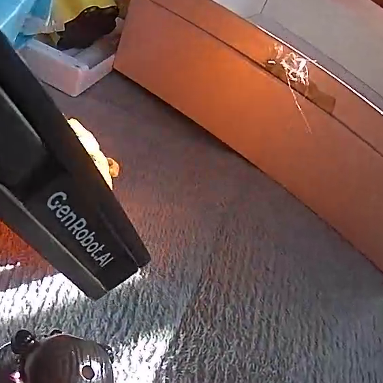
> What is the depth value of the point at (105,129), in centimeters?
about 25.0 cm
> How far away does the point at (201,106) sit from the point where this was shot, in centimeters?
about 26.9 cm
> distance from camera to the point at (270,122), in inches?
about 9.8 in
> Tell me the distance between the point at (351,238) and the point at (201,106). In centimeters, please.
about 10.3 cm
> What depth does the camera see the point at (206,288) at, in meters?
about 0.202 m
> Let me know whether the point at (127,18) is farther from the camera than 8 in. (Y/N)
Y
